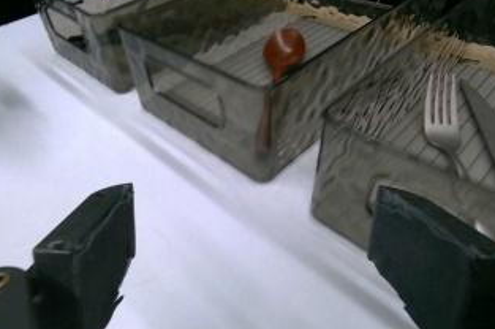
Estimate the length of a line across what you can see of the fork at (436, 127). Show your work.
Physical size ≈ 2.5 cm
Endpoints: (424, 129), (457, 125)
Size in pixels = √((457 − 424)² + (129 − 125)²) = 33 px
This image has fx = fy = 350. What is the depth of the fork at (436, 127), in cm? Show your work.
Distance from the camera = focal length × physical size ÷ size in pixels = 350 × 2.5 ÷ 33 = 26.5 cm
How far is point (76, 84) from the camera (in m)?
0.36
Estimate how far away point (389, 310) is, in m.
0.17
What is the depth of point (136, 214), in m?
0.23
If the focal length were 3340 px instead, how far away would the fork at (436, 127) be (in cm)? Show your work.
Distance from the camera = focal length × physical size ÷ size in pixels = 3340 × 2.5 ÷ 33 = 253.0 cm
